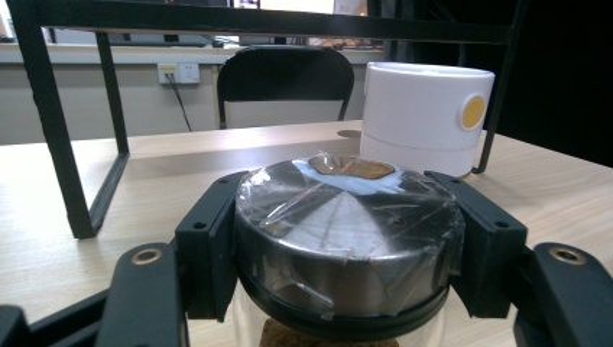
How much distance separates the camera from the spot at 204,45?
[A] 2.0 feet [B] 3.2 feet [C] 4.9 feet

C

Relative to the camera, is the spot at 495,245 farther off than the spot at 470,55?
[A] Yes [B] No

B

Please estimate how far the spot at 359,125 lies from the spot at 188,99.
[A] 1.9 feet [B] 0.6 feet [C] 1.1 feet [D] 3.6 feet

D

